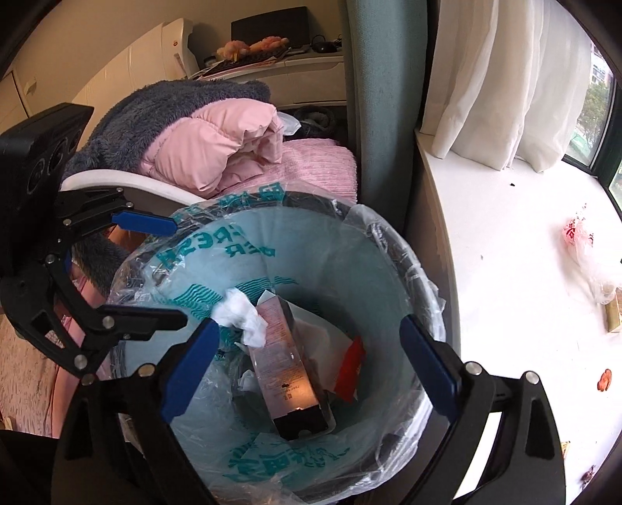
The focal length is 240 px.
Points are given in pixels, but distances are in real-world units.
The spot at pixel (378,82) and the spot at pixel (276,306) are 15.4 in apart.
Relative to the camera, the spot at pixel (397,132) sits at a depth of 16.4 in.
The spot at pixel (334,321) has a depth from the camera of 12.3 in.
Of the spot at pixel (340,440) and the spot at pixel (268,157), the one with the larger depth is the spot at pixel (268,157).
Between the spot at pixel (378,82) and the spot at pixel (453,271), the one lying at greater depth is the spot at pixel (378,82).
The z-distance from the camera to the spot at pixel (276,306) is 10.7 in.
